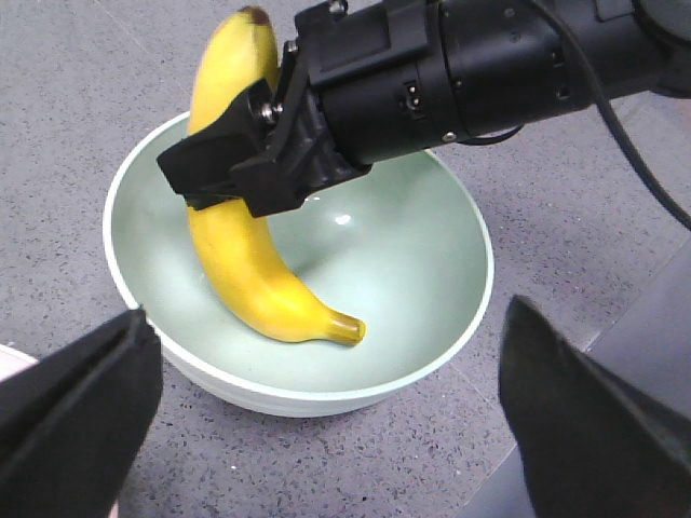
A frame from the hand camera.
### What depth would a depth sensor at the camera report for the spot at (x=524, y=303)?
10.1 cm

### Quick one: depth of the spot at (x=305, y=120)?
20.4 cm

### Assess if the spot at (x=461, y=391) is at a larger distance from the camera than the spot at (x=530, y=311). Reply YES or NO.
YES

